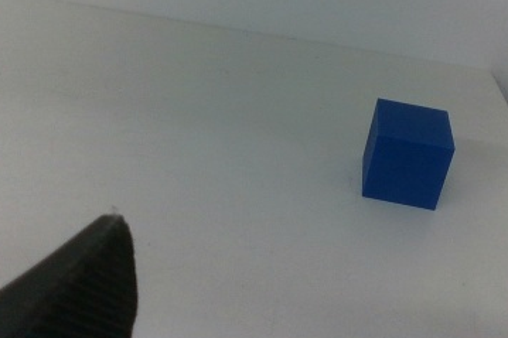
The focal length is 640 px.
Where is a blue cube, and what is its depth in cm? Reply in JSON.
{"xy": [408, 154], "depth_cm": 39.7}
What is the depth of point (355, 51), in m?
0.645
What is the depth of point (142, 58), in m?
0.548
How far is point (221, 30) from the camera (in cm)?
62.9
